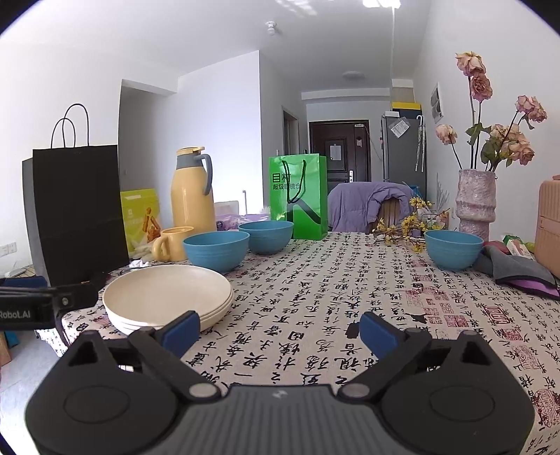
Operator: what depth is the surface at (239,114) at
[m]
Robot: 2.912 m
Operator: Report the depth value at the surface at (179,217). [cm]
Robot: 77.3 cm
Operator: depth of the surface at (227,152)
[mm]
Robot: 3092 mm
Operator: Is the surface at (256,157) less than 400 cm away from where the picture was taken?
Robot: yes
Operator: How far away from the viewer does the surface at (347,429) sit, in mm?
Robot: 43 mm
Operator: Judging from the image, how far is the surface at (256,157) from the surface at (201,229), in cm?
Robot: 246.8 cm
